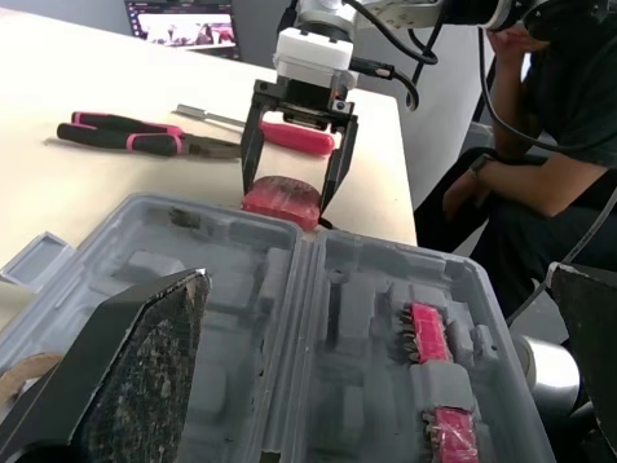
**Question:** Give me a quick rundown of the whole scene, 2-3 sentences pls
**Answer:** A robot gripper is holding a red object at the edge of a light-coloured table, just behind an open grey plastic case. Pliers and a red-handled tool lie on the table, and two pink-red pieces sit in the right half of the case. A person in dark clothes is sitting on the right, and a lit screen is visible at the back.

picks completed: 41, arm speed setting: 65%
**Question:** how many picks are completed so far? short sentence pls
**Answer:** 41 picks are completed so far.

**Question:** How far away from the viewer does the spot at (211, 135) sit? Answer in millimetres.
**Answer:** approx. 497 millimetres

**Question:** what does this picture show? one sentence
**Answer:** It shows a robot arm gripping a red item next to an open grey plastic case on a table with some hand tools.

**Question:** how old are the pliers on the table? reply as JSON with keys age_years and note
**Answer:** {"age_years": null, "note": "can't tell the age from a photo"}

